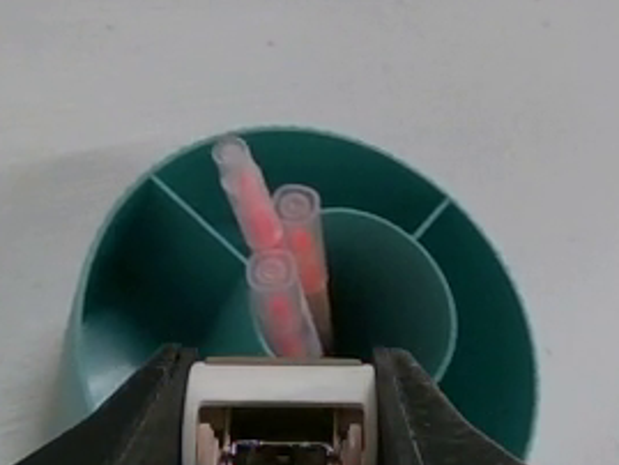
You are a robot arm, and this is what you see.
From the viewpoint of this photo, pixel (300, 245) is 9.3 in away.
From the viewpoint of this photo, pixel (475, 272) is 12.1 in away.
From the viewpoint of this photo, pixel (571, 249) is 17.5 in away.
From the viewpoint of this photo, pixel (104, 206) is 14.5 in away.
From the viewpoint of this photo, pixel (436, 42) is 18.7 in away.
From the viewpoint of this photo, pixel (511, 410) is 11.3 in away.
